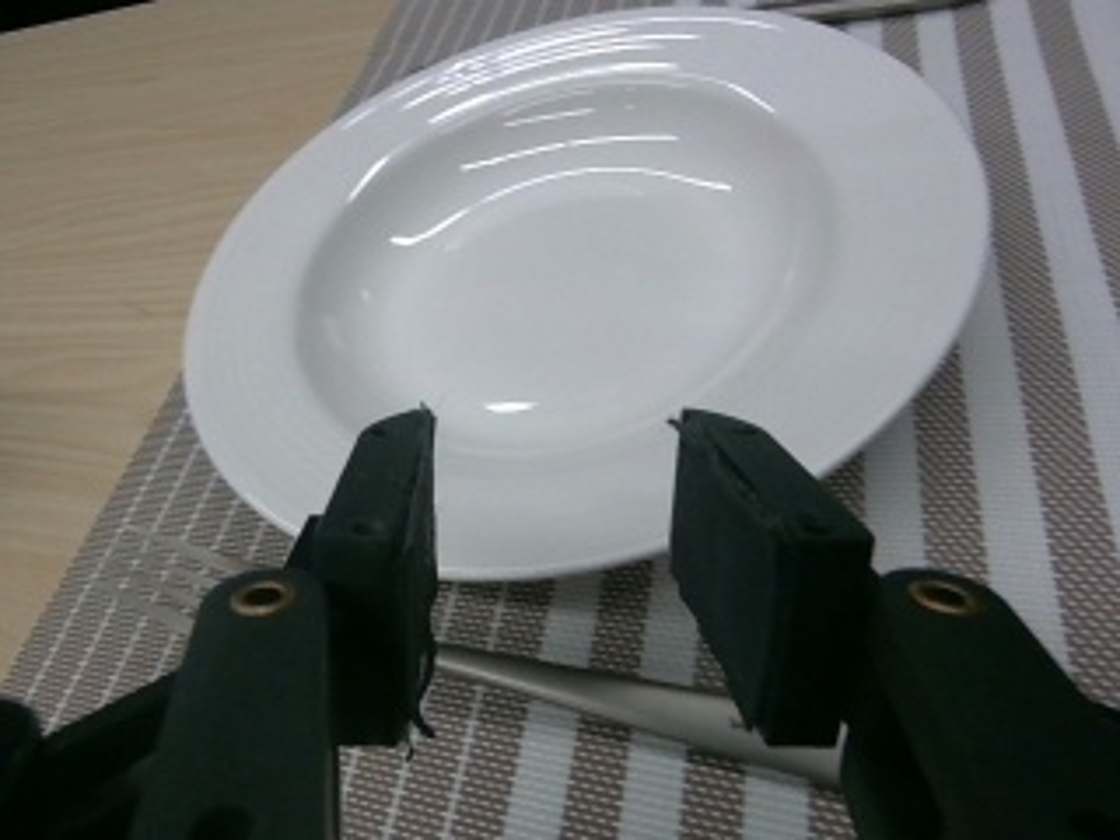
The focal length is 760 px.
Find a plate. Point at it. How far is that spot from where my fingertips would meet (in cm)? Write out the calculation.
Where the fingertips would meet: at (549, 463), depth ≈ 11.2 cm
Plate: at (642, 218), depth ≈ 23.8 cm
Forward = object depth - fingertip depth = 23.8 - 11.2 = 12.6 cm
Right of the fingertips ≈ 3.9 cm
Down from the fingertips ≈ -6.9 cm
Distance = sqrt(forward^2 + right^2 + down^2) = sqrt(12.6^2 + 3.9^2 + (-6.9)^2) = 14.9 cm
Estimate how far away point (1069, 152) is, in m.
0.22
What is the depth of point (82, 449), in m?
0.26
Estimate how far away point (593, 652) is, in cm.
16.9
